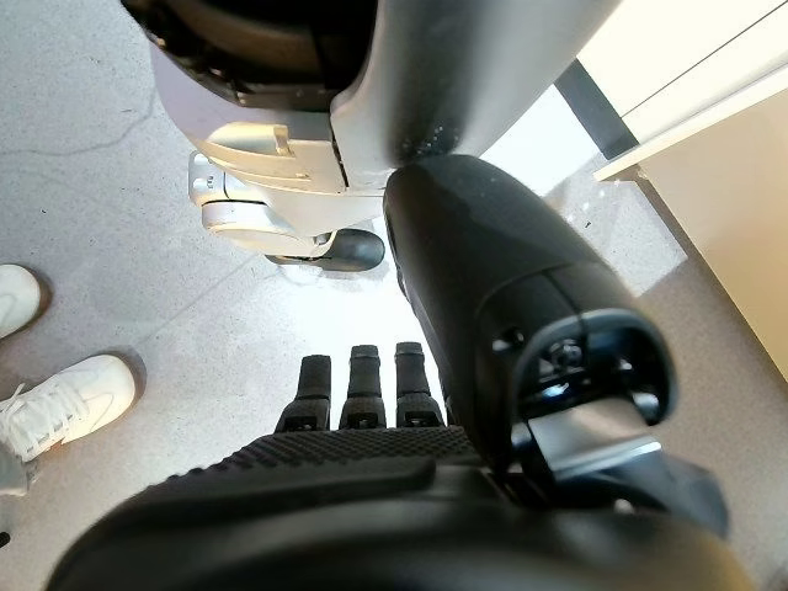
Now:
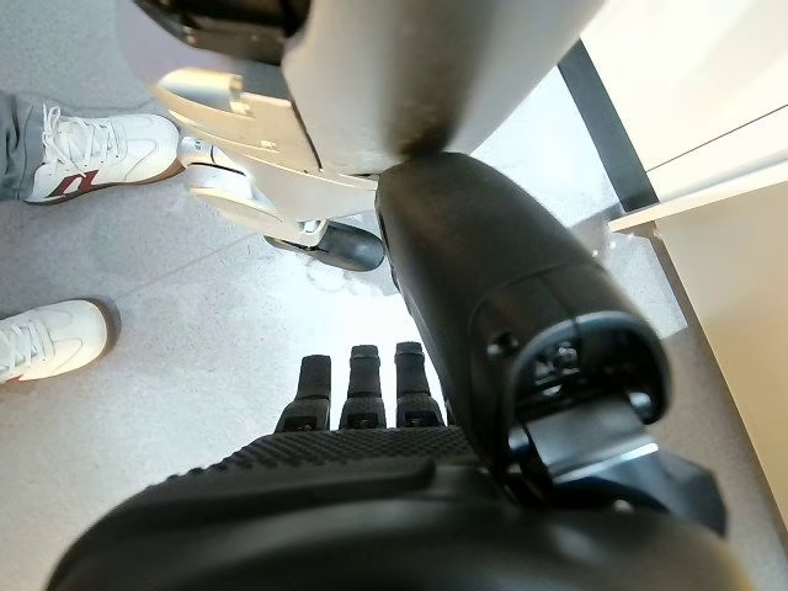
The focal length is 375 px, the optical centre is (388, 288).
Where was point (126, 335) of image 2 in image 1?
[153, 378]
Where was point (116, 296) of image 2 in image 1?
[135, 342]
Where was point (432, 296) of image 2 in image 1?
on the gripper
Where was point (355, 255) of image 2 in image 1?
[356, 256]
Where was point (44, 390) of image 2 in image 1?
[87, 448]
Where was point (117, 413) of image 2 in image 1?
[162, 454]
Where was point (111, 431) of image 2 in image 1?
[160, 472]
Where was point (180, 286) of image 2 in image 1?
[195, 320]
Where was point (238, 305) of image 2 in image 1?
[255, 327]
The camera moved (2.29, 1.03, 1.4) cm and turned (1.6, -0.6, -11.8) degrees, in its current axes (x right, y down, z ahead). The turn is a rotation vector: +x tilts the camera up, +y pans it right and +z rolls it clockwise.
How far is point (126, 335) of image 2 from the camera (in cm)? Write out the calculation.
Match in image 1: (153, 378)
Lens distortion: small
Corrected for the turn = (153, 378) rotated by (-1.6, 0.6, 11.8) degrees = (143, 339)
Disparity in x = 143 - 126 = 17 px
Pixels from centre = 143 - 388 = -245 px
Depth = (focal length * move right - pixels from centre * move ahead) / disparity = (375 * 2.29 - (-245) * 1.4) / 17 = (858.75 - (-343)) / 17 = 1201.75 / 17 = 70.7 cm
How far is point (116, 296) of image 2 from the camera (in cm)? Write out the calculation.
Match in image 1: (135, 342)
Lens distortion: small
Corrected for the turn = (135, 342) rotated by (-1.6, 0.6, 11.8) degrees = (133, 300)
Disparity in x = 133 - 116 = 17 px
Pixels from centre = 133 - 388 = -255 px
Depth = (focal length * move right - pixels from centre * move ahead) / disparity = (375 * 2.29 - (-255) * 1.4) / 17 = (858.75 - (-357)) / 17 = 1215.75 / 17 = 71.5 cm
